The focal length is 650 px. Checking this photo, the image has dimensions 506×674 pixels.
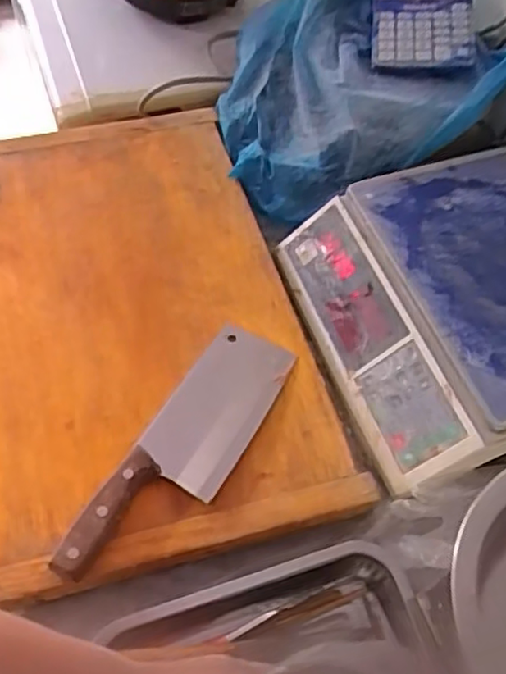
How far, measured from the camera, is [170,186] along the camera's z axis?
816 millimetres

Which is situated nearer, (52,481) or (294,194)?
(52,481)

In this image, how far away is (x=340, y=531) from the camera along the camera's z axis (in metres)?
0.63

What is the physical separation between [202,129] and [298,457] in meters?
0.50

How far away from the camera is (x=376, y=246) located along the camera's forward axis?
0.70 m

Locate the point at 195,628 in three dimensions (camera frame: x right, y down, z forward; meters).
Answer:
(-0.051, 0.257, 0.559)

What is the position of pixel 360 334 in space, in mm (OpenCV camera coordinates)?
(115, -2, 698)

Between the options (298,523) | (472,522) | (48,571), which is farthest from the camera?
(298,523)

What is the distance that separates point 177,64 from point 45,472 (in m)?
0.77

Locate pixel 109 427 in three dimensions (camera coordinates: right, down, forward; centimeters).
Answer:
(-14.1, 8.9, 62.9)

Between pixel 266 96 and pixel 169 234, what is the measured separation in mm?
226

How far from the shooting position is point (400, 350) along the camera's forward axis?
664 millimetres

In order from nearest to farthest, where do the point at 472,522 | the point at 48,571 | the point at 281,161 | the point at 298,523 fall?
1. the point at 472,522
2. the point at 48,571
3. the point at 298,523
4. the point at 281,161

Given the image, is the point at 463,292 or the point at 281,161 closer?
the point at 463,292

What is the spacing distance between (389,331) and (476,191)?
210 millimetres

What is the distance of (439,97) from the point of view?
76.9 cm

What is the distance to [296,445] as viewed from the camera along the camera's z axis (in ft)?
2.09

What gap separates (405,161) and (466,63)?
0.445ft

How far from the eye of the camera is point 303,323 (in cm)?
76.2

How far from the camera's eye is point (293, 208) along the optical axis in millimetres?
817

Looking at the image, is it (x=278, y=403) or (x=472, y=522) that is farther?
(x=278, y=403)

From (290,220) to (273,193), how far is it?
0.04m

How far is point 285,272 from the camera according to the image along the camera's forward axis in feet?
2.60
